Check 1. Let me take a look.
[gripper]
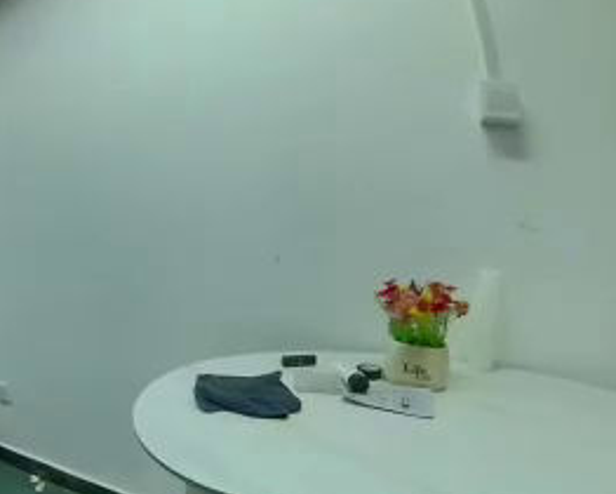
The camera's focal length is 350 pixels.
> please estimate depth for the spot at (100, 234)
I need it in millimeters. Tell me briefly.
Maybe 989 millimetres.
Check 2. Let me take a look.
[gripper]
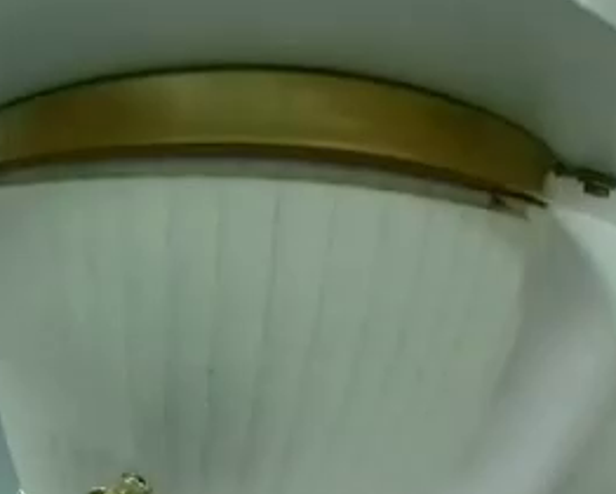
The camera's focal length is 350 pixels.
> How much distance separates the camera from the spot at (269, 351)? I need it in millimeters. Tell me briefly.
Estimated at 84 millimetres.
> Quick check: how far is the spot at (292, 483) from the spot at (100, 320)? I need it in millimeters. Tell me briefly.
It's about 83 millimetres.
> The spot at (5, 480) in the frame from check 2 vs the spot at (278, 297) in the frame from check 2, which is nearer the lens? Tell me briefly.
Closer: the spot at (278, 297) in the frame from check 2
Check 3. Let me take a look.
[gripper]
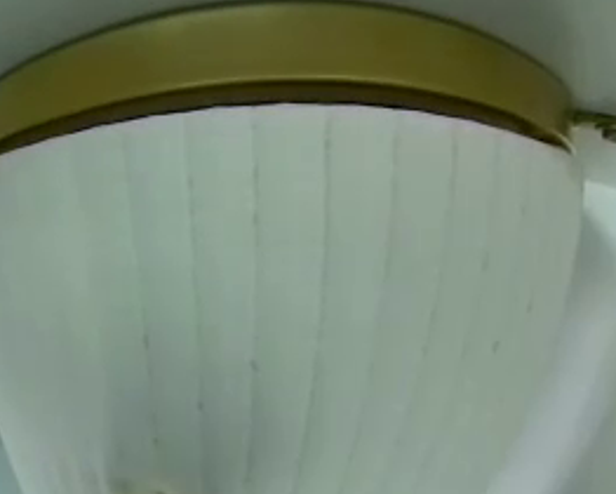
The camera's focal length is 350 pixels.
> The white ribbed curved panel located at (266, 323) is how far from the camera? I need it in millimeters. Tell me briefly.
The depth is 90 millimetres.
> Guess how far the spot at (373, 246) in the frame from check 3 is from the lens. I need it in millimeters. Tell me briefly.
Roughly 91 millimetres from the viewpoint.
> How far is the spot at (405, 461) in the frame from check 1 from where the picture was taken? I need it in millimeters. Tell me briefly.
Approximately 401 millimetres.
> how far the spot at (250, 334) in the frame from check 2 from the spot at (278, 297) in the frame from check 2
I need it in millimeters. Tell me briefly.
My estimate is 14 millimetres.
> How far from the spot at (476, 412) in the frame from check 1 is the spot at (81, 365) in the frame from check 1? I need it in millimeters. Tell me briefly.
Somewhere around 1139 millimetres.
